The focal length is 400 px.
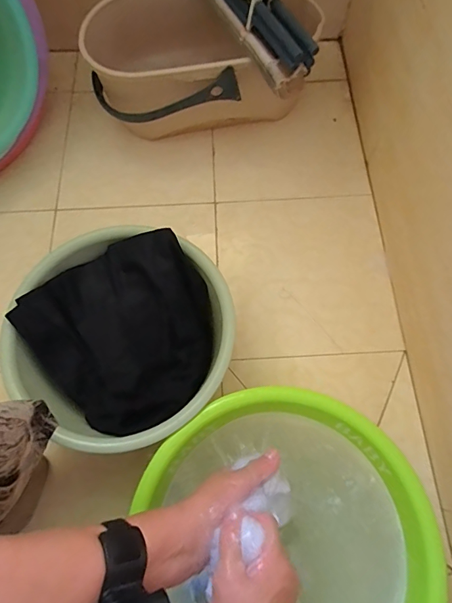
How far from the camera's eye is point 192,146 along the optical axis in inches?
31.04

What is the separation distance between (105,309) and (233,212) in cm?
30.6

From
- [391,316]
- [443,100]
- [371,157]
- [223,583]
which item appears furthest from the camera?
[371,157]

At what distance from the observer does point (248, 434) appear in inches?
21.66

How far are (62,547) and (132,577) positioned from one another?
0.215 ft

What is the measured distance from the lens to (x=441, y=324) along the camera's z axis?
0.531 m

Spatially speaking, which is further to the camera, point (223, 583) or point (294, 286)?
point (294, 286)

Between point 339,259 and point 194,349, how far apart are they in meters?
0.309

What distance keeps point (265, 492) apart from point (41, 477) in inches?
13.21

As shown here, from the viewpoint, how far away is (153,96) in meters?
0.646

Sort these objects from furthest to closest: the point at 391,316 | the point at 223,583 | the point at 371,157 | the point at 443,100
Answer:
1. the point at 371,157
2. the point at 391,316
3. the point at 443,100
4. the point at 223,583

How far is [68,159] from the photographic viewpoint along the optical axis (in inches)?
30.78

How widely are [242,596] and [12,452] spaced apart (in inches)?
10.71

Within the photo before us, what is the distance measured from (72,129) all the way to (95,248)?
36.3 cm

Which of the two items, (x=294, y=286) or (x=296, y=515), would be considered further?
(x=294, y=286)

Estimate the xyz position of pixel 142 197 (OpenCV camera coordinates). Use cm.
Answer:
(-15.8, -19.8, 75.2)

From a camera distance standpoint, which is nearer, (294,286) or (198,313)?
(198,313)

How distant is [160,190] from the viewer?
758 mm

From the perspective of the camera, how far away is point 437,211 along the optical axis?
52.2 cm

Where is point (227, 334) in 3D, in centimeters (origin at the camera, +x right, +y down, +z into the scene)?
(0.3, 4.3, 53.5)

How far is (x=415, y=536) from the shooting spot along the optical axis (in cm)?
45.8

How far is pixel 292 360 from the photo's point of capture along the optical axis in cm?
64.3

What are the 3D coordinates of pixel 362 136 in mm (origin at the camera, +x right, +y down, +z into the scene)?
(277, -334, 788)
